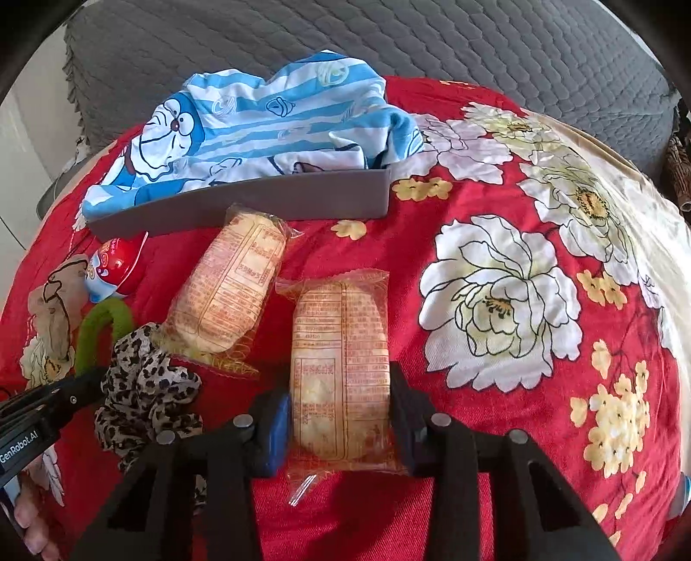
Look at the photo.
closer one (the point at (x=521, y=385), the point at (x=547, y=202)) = point at (x=521, y=385)
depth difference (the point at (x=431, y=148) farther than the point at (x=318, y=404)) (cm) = 11
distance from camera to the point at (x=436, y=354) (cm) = 11
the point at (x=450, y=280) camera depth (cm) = 13
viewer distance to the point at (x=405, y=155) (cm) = 13
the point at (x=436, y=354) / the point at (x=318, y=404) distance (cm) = 6
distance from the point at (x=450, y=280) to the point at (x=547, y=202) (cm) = 13
